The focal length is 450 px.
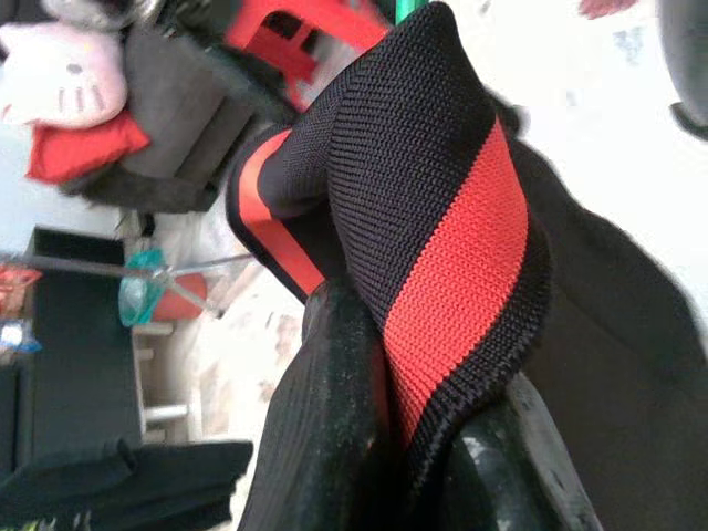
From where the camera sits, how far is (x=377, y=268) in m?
0.06

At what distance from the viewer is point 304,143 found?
0.273 feet

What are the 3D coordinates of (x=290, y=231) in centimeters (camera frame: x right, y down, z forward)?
(-1.9, -0.9, 12.3)

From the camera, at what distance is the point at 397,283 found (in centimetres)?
6.1

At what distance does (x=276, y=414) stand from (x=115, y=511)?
1.11 metres

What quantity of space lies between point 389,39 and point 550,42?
1.00 meters

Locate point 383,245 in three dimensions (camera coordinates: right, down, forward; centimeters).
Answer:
(0.4, -0.3, 6.3)

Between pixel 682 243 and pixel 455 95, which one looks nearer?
pixel 455 95

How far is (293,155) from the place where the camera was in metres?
0.09

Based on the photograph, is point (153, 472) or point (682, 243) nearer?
point (682, 243)

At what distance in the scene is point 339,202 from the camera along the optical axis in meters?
0.07

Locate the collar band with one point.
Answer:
(441, 253)

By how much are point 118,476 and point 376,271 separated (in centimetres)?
109.3

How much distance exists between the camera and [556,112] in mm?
866

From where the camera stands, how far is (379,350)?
0.202 ft

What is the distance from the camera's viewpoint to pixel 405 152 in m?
0.06

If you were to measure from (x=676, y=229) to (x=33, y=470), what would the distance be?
4.014 ft

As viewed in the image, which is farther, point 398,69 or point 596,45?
point 596,45
